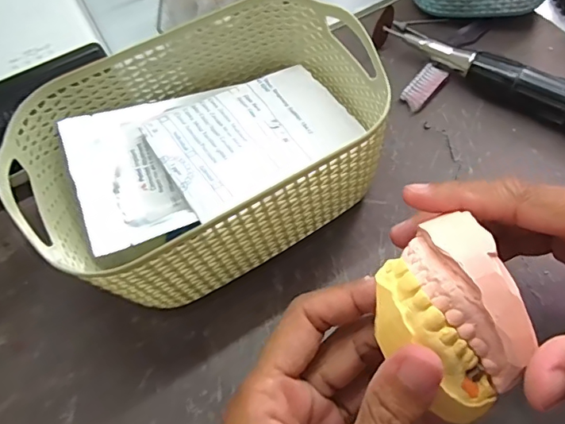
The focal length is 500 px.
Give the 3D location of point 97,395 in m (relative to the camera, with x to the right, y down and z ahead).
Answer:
(-0.087, 0.086, 0.278)

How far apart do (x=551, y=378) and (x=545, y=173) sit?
0.172 meters

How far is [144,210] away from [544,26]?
30.7 centimetres

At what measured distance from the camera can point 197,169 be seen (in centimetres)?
26.6

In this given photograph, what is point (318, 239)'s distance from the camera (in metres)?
0.292

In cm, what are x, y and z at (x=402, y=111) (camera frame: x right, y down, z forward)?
(8.1, -6.8, 32.2)

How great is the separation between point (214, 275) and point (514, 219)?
0.151 m

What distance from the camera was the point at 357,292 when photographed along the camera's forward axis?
0.203 meters

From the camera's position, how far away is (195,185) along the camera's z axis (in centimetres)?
26.0

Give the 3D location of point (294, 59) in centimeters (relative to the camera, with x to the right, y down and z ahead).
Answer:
(0.8, -9.8, 31.0)

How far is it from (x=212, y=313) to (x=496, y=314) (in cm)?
16.1

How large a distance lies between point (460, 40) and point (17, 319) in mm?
321

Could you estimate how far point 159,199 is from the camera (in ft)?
0.904

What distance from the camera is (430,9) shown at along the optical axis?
0.341 metres

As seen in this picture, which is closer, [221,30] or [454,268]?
[454,268]

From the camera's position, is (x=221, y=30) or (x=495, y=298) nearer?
(x=495, y=298)

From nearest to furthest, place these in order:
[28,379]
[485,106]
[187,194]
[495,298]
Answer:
[495,298] < [187,194] < [28,379] < [485,106]

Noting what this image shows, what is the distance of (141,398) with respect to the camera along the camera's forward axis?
0.275 meters

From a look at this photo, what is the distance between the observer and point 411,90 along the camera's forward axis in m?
0.320

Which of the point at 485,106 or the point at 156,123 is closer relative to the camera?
the point at 156,123

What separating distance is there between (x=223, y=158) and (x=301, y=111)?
0.186 ft

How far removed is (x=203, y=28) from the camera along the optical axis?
27.7cm

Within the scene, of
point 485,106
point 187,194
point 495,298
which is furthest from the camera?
point 485,106
